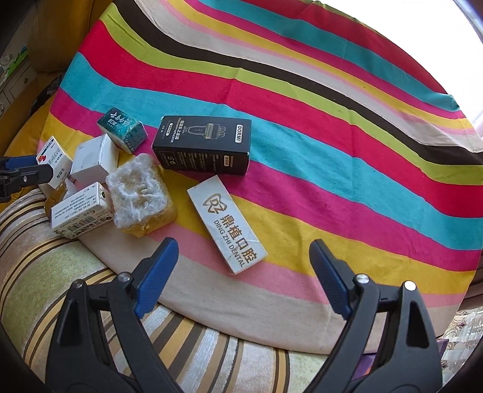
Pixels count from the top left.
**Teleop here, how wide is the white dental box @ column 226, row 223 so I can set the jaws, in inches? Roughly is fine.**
1

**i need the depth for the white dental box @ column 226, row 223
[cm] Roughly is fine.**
14

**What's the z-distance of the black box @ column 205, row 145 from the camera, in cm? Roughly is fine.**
14

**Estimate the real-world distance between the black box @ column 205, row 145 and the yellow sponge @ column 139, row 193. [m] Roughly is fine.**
0.07

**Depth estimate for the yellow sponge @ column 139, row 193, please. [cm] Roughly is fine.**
13

